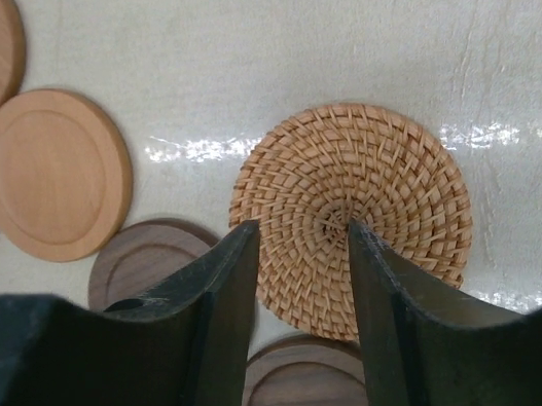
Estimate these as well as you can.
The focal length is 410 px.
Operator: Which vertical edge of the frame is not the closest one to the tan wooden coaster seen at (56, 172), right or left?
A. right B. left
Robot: A.
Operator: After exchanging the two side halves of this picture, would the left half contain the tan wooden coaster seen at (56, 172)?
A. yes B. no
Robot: B.
